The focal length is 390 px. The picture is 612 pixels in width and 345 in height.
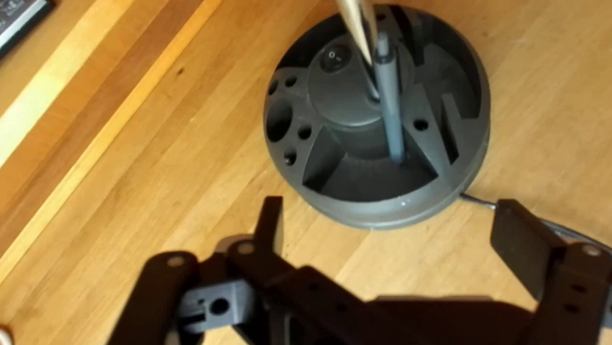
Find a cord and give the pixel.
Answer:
[476,201]

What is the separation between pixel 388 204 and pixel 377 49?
101mm

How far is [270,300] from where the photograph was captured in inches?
3.73

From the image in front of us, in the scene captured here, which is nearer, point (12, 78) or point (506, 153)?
point (12, 78)

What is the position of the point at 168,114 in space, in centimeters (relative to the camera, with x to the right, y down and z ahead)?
(-14.0, -5.9, 39.9)

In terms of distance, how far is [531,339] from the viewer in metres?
0.072

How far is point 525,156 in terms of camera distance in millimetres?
283

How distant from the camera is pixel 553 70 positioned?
0.293 m

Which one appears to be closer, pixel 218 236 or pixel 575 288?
pixel 575 288

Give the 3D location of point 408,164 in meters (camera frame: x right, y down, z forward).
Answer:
(0.068, -0.005, 0.257)

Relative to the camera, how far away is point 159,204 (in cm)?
37.3

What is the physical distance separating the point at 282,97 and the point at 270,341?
0.194m

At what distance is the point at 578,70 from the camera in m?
0.288

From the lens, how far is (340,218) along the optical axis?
0.260 m

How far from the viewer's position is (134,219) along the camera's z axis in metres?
0.377

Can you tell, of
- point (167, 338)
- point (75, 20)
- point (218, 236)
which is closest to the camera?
point (167, 338)

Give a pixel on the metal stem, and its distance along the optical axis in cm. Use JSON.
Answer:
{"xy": [352, 2], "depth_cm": 14.3}

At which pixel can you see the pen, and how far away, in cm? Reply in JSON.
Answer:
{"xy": [390, 109], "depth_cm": 20.8}

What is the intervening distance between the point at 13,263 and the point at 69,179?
4.12 inches
